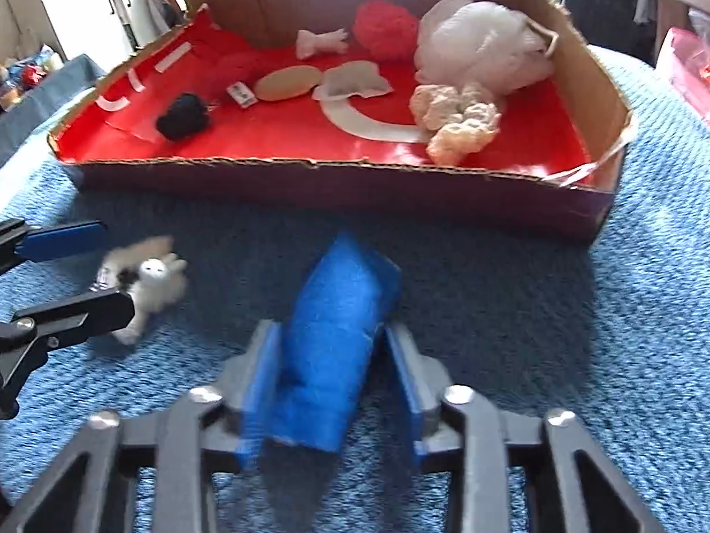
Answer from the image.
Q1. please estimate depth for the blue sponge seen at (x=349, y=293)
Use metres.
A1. Approximately 0.12m.

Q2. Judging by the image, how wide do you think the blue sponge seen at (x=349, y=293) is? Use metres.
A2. Approximately 0.03m.

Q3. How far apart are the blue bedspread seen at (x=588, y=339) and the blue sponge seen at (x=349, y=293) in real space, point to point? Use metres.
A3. Approximately 0.10m.

